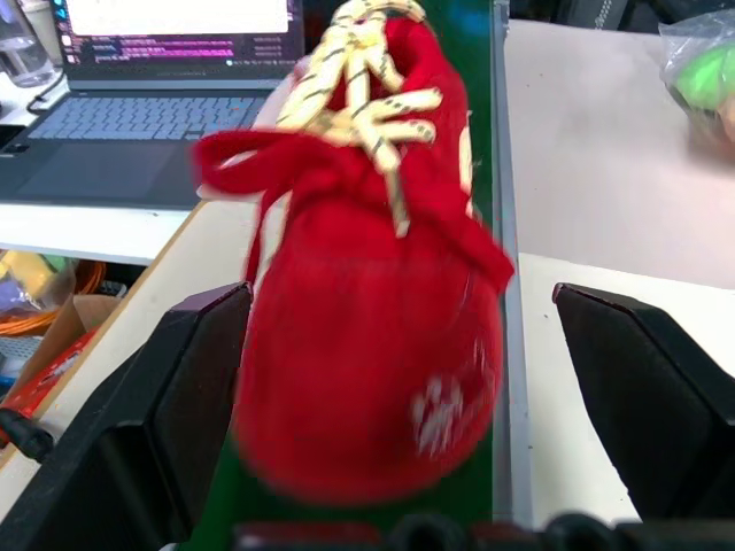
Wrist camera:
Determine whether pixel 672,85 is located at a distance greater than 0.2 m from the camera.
yes
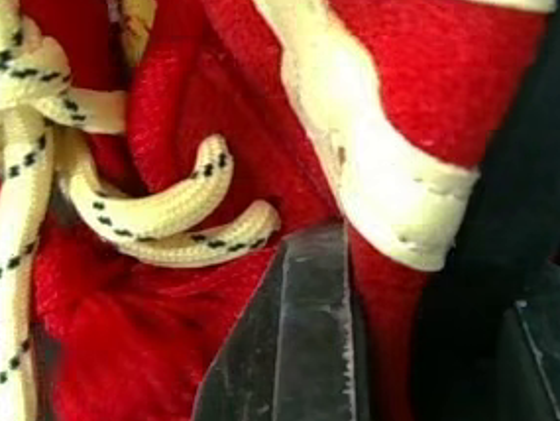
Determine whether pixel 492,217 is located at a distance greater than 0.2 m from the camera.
no
